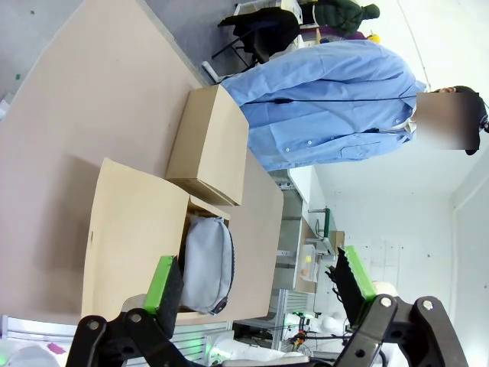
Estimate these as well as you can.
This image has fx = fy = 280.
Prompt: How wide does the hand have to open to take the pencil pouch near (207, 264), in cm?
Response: about 10.6 cm

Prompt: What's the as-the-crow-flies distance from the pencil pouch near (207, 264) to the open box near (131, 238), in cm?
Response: about 22.6 cm

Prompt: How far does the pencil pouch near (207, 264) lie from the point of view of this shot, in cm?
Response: about 58.0 cm

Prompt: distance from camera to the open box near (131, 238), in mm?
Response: about 393 mm

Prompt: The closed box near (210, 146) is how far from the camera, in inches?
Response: about 23.1 in

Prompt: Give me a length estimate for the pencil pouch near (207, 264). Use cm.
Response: about 21.3 cm

